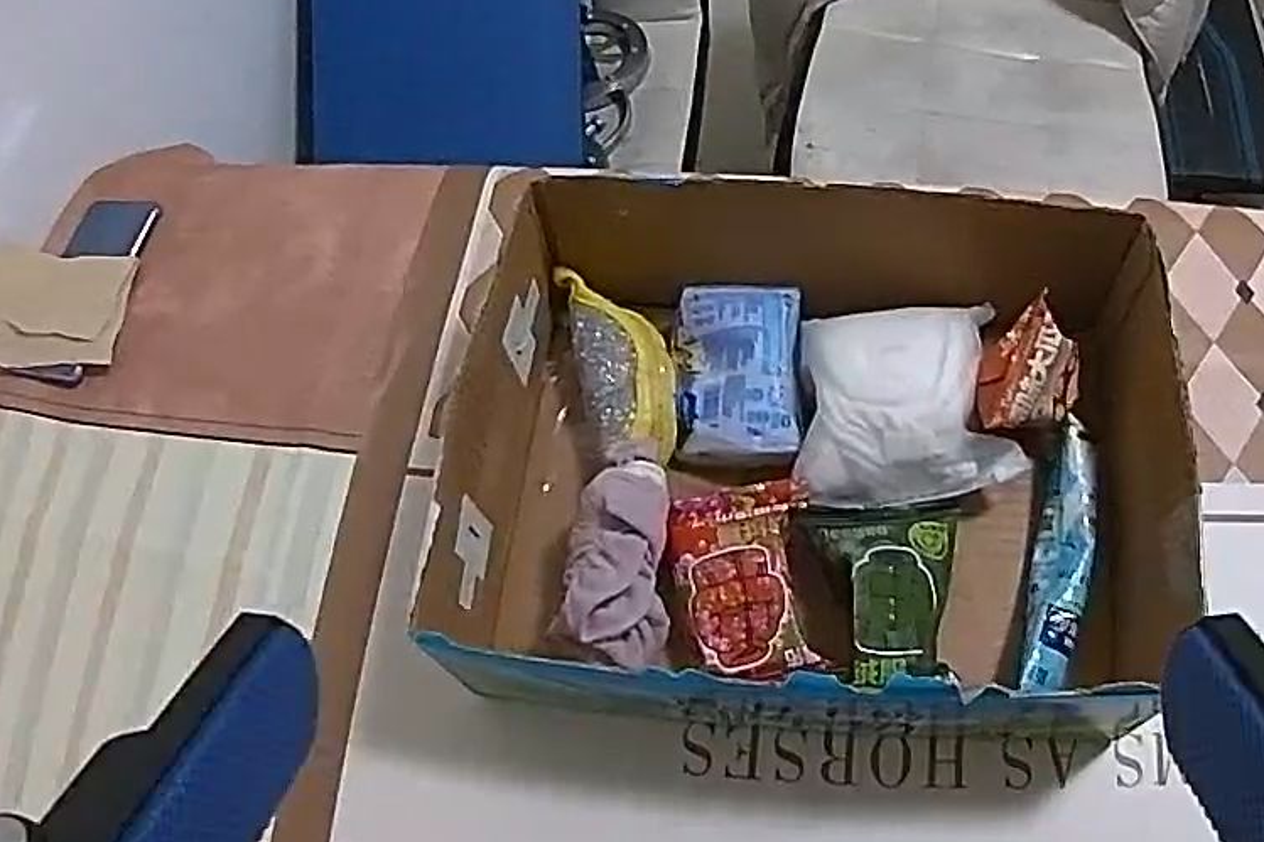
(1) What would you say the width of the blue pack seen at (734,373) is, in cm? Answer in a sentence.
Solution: For the blue pack seen at (734,373), the width is 6 cm.
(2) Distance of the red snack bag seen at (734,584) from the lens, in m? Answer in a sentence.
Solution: From where the picture was taken, the red snack bag seen at (734,584) is about 0.48 m away.
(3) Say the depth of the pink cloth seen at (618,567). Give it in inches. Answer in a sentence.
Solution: The pink cloth seen at (618,567) appears at a camera distance of 18 in.
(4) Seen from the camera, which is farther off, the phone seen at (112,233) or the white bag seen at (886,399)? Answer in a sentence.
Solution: For the phone seen at (112,233) versus the white bag seen at (886,399), the deeper object is the phone.
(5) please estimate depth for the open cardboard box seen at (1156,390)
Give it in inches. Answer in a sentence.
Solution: Seen from the camera, the open cardboard box seen at (1156,390) lies at a depth of 19 in.
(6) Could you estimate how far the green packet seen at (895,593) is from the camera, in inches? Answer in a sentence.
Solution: The z-distance from the camera to the green packet seen at (895,593) is 18 in.
